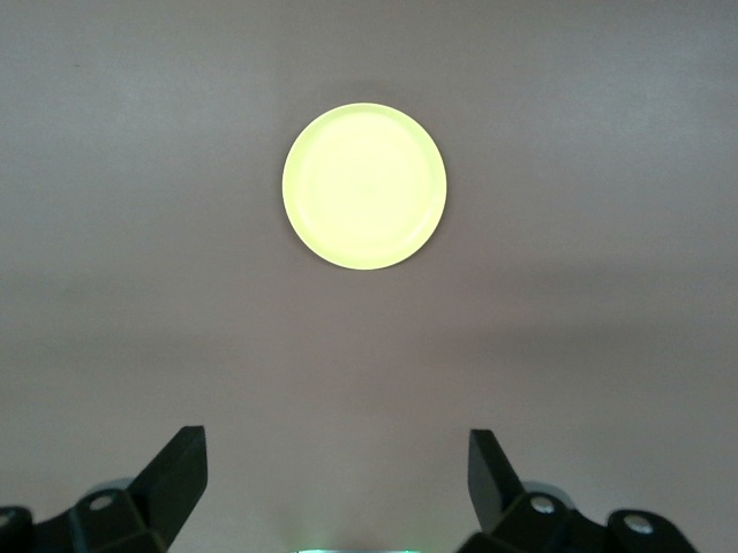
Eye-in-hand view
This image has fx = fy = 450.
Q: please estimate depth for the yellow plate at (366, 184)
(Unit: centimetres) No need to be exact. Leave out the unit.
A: 52
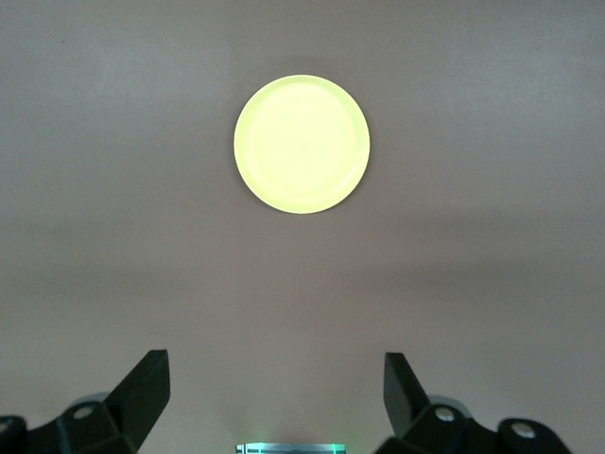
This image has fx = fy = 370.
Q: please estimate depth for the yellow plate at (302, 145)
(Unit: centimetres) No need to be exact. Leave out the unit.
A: 51
